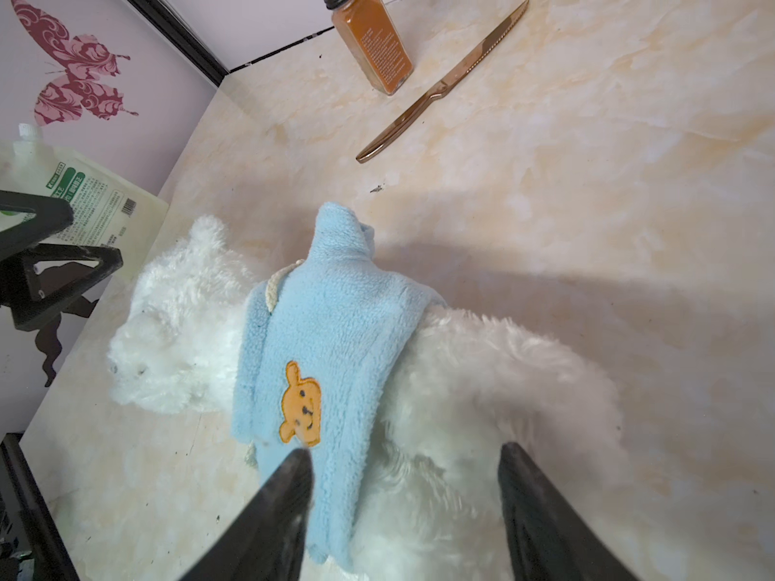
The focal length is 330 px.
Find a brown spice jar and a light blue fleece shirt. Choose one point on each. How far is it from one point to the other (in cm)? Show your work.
Brown spice jar: at (363, 22), depth ≈ 31.0 cm
Light blue fleece shirt: at (321, 349), depth ≈ 13.6 cm
Gap across the image ≈ 25.4 cm
Depth gap = 31.0 - 13.6 = 17.4 cm
Distance = √(gap across the image² + depth gap²) = √(25.4² + 17.4²) = 30.8 cm
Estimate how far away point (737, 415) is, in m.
0.145
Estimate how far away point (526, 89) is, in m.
0.277
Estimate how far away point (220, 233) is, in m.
0.226
